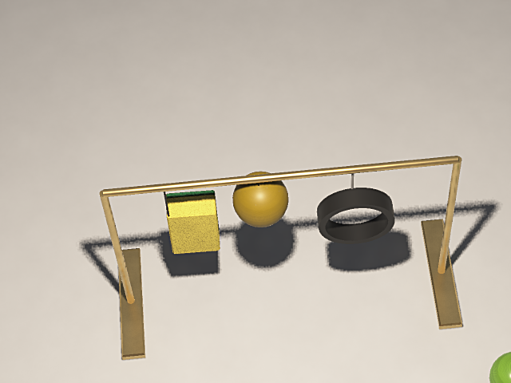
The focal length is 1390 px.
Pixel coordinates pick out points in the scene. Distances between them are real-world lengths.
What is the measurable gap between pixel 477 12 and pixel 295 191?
41.6 cm

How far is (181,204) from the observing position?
1.666 metres

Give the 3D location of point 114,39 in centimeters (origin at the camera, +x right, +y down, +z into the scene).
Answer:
(-21.1, -22.8, 208.1)

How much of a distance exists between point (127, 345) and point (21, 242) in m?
0.225

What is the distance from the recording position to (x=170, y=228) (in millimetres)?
1681

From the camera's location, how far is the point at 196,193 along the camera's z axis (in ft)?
5.492

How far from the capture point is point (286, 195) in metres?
1.635

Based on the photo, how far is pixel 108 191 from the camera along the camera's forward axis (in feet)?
5.251

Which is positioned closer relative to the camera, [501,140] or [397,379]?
[397,379]

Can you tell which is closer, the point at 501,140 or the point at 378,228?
the point at 378,228

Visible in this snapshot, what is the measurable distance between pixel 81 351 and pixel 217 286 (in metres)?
0.199

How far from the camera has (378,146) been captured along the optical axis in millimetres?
1959

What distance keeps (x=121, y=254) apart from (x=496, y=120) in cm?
59.6

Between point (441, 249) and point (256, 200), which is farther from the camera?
point (441, 249)

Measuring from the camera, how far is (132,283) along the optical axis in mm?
1846

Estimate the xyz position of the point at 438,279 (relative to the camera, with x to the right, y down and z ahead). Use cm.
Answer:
(24.2, 11.6, 182.9)

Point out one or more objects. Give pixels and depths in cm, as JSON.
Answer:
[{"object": "ball", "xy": [260, 202], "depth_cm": 161.5}]

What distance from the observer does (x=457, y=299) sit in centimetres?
181.5
